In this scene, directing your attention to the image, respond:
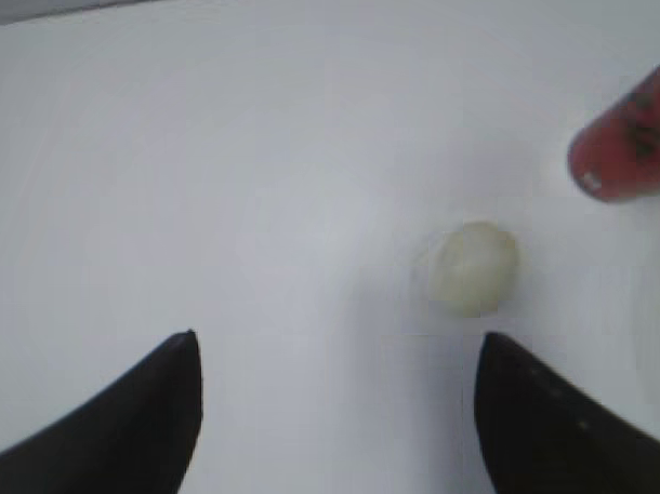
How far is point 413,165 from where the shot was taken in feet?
1.18

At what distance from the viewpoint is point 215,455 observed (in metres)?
0.37

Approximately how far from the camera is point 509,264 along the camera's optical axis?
1.035ft

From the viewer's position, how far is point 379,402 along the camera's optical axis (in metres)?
0.36

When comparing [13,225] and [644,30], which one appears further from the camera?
[13,225]

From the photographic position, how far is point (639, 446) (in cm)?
7.7

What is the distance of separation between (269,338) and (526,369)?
283 millimetres

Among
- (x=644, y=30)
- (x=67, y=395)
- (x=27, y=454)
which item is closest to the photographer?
(x=27, y=454)

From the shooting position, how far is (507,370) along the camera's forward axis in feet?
0.33

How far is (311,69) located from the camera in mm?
375

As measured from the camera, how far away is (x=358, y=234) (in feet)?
1.19

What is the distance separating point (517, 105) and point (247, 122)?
18.6cm

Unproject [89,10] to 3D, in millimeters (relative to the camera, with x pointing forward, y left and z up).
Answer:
(404, 184, 181)

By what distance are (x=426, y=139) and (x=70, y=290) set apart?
278 mm

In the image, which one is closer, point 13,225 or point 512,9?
point 512,9

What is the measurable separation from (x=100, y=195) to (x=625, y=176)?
345 mm

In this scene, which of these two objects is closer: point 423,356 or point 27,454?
point 27,454

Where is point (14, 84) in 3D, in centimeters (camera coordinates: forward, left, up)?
(40.9, 24.3, 12.5)

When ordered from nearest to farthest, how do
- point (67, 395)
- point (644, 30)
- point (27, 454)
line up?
point (27, 454) → point (644, 30) → point (67, 395)

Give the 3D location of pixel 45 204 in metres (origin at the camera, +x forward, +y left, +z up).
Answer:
(0.399, 0.213, 0.032)

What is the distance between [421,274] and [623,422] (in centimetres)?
26.7

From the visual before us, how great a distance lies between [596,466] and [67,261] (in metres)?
0.40

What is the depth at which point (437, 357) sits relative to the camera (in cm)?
35.2
